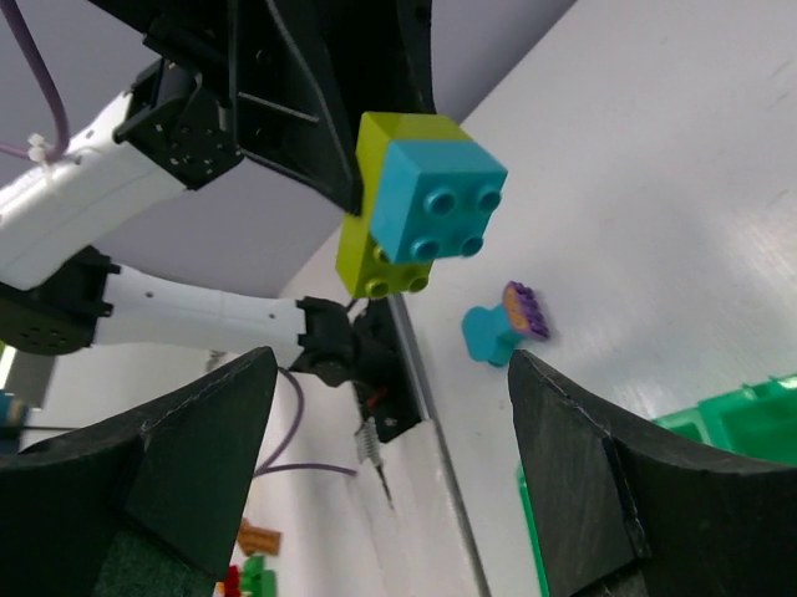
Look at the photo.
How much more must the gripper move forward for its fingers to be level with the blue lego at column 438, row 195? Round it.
1 inch
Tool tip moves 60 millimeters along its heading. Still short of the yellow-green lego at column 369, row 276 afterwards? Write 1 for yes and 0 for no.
0
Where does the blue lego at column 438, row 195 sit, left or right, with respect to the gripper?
right
